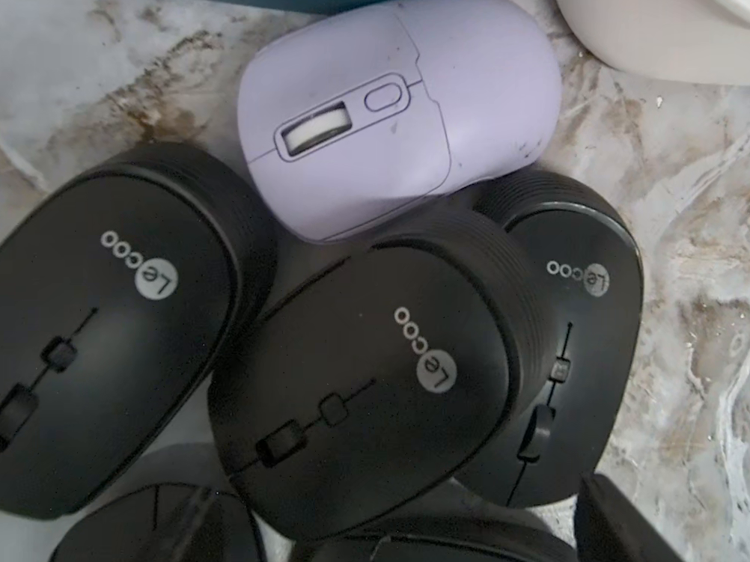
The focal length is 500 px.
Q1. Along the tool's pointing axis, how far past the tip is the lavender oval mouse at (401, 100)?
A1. Approx. 7.1 centimetres.

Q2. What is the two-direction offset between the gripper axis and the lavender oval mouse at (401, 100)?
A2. Right 0.3 centimetres, up 5.5 centimetres.

